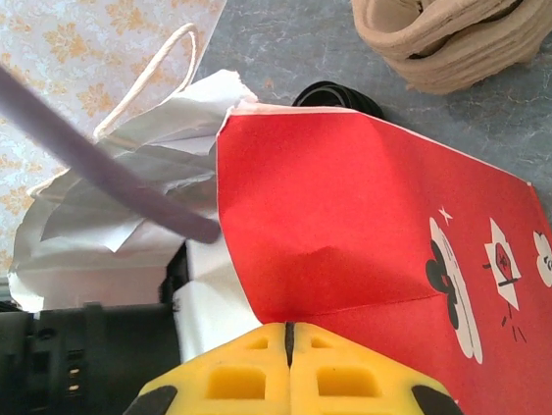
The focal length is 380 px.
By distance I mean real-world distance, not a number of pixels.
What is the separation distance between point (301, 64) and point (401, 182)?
0.35m

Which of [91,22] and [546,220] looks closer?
[546,220]

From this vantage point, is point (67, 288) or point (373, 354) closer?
point (373, 354)

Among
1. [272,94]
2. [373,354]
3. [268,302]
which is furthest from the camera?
[272,94]

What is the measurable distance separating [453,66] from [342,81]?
0.560ft

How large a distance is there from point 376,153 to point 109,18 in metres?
0.59

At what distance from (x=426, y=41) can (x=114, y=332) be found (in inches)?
8.33

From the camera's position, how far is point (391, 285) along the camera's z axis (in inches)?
4.26

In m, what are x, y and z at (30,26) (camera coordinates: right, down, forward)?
(-0.333, -0.245, 0.525)

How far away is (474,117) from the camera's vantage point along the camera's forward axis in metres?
0.29

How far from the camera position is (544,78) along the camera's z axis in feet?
0.85

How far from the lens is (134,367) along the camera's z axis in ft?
0.46

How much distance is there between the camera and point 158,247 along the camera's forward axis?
0.18 meters

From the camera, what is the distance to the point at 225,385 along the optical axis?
7.2cm

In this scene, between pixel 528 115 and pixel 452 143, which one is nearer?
pixel 528 115

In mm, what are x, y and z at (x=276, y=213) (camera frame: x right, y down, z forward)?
(0, 2, 103)

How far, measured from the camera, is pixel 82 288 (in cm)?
17.2

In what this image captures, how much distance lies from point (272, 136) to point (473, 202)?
4.24 inches

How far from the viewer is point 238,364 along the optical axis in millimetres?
71

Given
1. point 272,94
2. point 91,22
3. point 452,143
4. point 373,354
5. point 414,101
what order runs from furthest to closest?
1. point 91,22
2. point 272,94
3. point 414,101
4. point 452,143
5. point 373,354

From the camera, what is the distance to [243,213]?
0.10m

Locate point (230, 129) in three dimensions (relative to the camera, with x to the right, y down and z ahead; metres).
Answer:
(-0.012, -0.021, 0.102)

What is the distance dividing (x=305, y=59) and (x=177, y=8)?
0.977 feet
